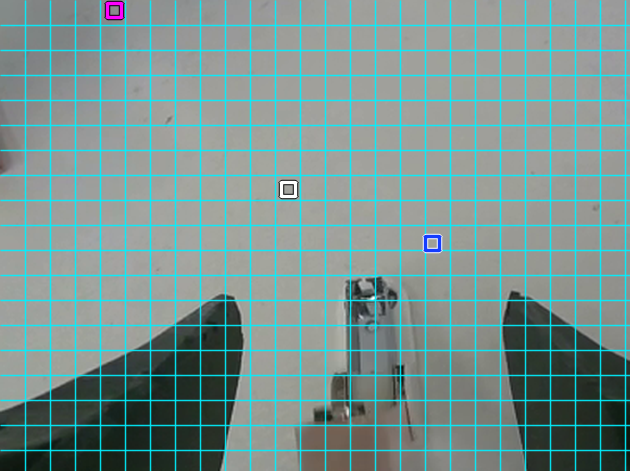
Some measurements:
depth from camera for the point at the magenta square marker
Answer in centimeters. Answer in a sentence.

The camera is 40.0 cm from the point at the magenta square marker.

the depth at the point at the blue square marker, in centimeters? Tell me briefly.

Depth: 24.8 cm.

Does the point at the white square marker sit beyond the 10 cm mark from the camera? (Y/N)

Y

